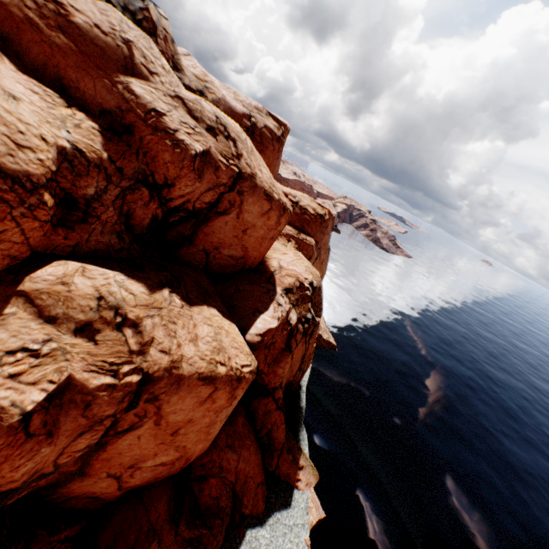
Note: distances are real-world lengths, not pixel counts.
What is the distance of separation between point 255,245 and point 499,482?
48.6m

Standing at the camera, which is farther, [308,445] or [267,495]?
[308,445]

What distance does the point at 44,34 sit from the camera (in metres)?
14.5

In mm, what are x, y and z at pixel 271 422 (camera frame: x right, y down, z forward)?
(-286, 14117, 26188)

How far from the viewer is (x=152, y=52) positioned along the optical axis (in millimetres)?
18719

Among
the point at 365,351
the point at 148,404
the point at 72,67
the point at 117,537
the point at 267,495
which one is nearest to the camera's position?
the point at 148,404

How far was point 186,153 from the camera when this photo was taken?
1759 cm

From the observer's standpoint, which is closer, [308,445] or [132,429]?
[132,429]

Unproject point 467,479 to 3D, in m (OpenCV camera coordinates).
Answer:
(26.16, 27.67, 37.12)

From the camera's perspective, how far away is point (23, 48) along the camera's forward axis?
14.2m

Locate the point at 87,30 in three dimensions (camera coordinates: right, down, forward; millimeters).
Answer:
(-10742, -14051, 15805)

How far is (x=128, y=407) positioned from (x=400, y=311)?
76.6 meters

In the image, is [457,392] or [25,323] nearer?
[25,323]

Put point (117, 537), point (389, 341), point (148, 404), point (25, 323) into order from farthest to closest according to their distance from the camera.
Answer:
1. point (389, 341)
2. point (117, 537)
3. point (148, 404)
4. point (25, 323)

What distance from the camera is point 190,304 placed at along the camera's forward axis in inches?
698

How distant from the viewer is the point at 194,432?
1723 cm

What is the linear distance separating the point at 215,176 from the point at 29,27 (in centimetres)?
1158

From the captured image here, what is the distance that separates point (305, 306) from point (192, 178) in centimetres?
1626

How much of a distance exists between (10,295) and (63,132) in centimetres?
804

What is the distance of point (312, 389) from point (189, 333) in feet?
90.8

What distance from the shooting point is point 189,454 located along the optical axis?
18.0m

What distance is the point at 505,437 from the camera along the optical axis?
160 feet

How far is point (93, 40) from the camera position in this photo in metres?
15.9
